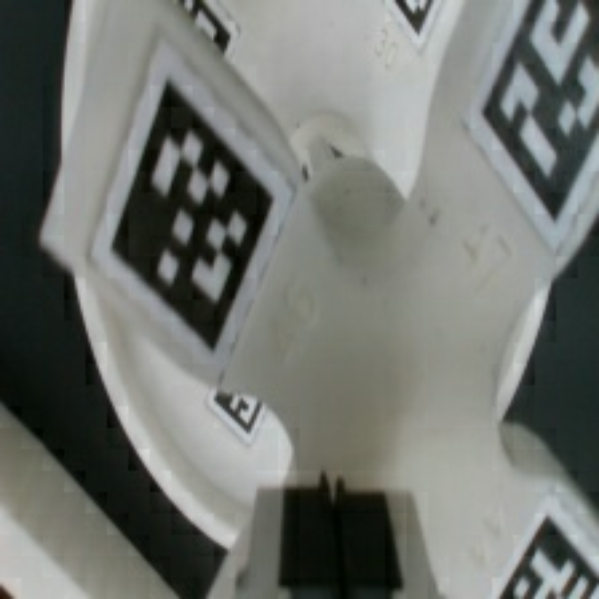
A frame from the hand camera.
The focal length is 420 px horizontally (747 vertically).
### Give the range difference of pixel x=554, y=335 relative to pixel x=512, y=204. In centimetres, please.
~13.2 centimetres.

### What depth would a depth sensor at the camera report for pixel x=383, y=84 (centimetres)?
~17.4 centimetres.

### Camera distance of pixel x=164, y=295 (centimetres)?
~7.2 centimetres.

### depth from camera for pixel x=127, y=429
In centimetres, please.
~19.3 centimetres.

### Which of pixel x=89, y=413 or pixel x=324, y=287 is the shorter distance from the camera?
Pixel x=324, y=287.

